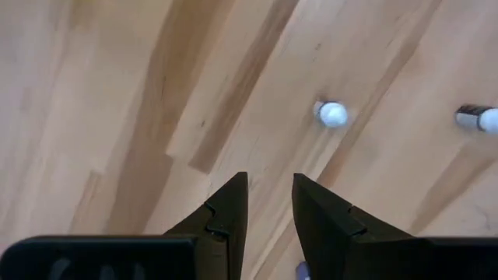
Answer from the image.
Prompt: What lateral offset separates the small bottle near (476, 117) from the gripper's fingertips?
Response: Should be 158 mm right.

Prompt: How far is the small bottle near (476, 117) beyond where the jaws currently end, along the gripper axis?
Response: That'd be 86 mm.

